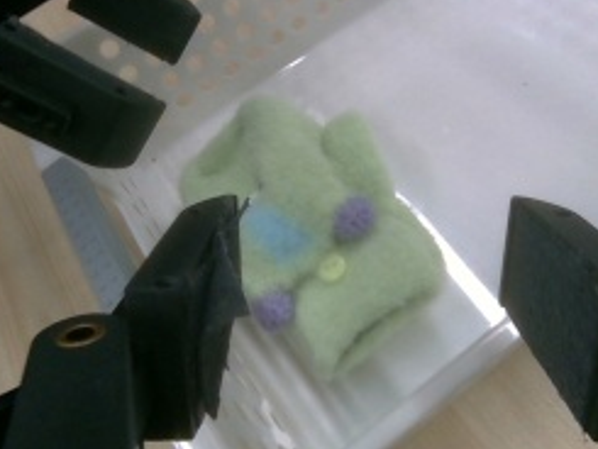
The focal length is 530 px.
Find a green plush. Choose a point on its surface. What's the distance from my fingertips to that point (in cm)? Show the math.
Where the fingertips would meet: at (365, 228), depth ~ 11.2 cm
Green plush: at (340, 252), depth ~ 20.1 cm
Ahead = object depth - fingertip depth = 20.1 - 11.2 = 8.9 cm
Right of the fingertips ~ -0.2 cm
Down from the fingertips ~ 1.4 cm
Total distance = sqrt(ahead**2 + right**2 + down**2) = sqrt(8.9**2 + (-0.2)**2 + 1.4**2) = 9.0 cm
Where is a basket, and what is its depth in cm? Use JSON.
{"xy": [569, 47], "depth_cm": 26.8}
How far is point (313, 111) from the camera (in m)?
0.29
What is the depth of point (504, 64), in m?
0.27
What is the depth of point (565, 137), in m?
0.24
